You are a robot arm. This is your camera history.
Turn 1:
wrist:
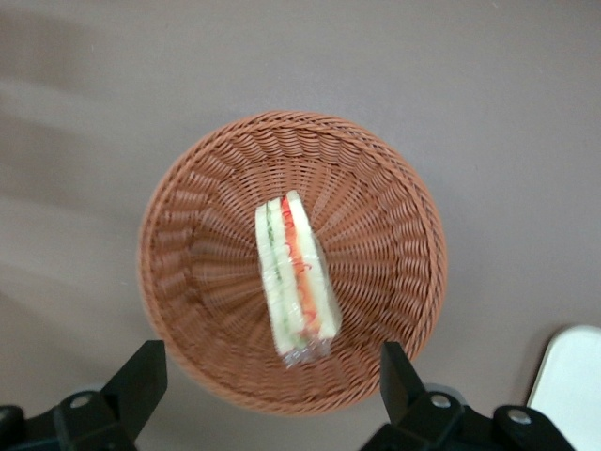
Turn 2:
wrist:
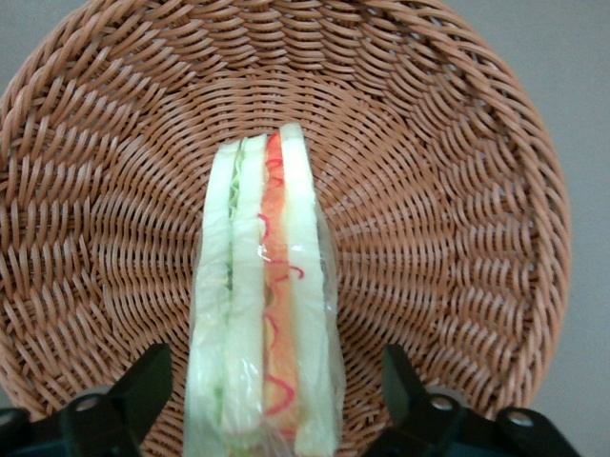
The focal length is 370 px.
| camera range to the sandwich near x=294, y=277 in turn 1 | 29.5 centimetres. |
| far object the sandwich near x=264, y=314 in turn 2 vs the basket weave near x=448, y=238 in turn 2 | The basket weave. |
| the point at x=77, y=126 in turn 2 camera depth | 19.5 centimetres. |
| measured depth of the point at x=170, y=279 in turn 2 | 22.6 centimetres. |
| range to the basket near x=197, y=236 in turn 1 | 38.6 centimetres. |
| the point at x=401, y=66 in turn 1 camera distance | 37.0 centimetres. |
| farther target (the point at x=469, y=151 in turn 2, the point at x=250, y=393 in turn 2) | The point at x=469, y=151 in turn 2. |
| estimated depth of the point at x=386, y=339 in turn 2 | 22.1 centimetres. |
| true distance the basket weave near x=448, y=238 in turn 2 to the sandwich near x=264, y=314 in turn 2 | 13.4 centimetres. |
